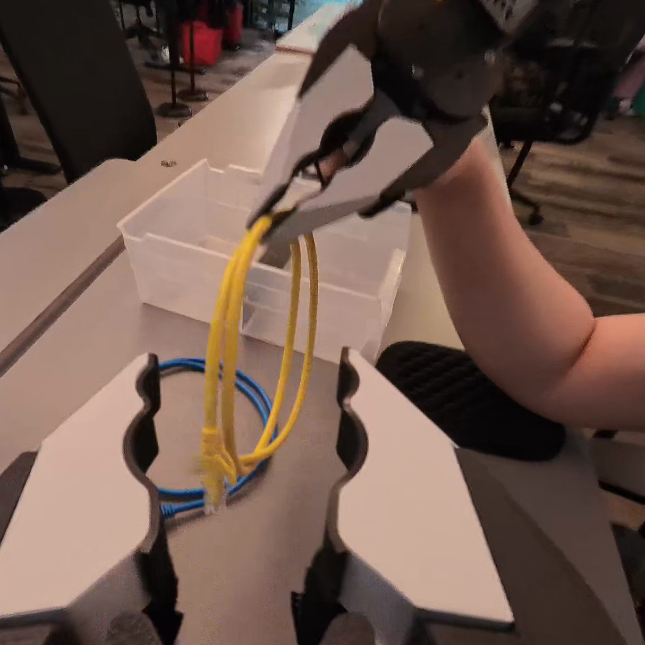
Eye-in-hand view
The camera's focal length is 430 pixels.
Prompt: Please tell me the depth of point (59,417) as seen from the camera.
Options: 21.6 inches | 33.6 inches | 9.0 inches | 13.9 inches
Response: 13.9 inches

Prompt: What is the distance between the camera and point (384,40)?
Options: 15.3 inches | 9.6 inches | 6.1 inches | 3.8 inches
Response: 9.6 inches

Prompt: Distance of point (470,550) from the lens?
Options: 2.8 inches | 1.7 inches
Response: 2.8 inches

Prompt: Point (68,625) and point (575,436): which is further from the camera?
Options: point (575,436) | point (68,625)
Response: point (575,436)

